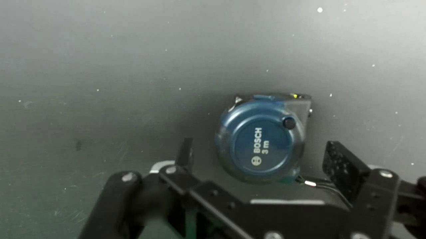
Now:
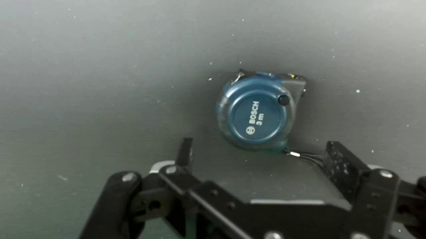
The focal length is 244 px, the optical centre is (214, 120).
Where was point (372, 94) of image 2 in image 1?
[336, 16]
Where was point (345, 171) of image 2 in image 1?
on the gripper
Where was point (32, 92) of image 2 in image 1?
out of view
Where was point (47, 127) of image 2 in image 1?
out of view
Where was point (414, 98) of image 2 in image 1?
[383, 29]
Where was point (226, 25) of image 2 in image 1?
out of view
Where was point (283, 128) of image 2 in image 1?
moved
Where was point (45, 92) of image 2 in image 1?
out of view
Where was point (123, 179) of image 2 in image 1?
on the gripper
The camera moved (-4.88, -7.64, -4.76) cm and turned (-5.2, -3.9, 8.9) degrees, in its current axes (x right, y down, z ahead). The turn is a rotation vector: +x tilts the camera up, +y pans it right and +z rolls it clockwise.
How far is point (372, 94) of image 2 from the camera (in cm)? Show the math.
In image 1: (336, 16)
Lens distortion: small
Without the rotation = (336, 16) rotated by (5.2, 3.9, -8.9) degrees = (343, -37)
Parallax in y = -37 - 94 = -131 px
Pixels from centre = -37 - 120 = -157 px
Depth = (focal length * move down - pixels from centre * move ahead) / parallax = (244 * (-7.64) - (-157) * (-4.76)) / (-131) = (-1864.16 - 747.32) / (-131) = -2611.48 / (-131) = 19.9 cm
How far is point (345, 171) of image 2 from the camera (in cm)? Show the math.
In image 1: it moves with the camera, so can't triangulate
Estimated depth ≈ 13.6 cm
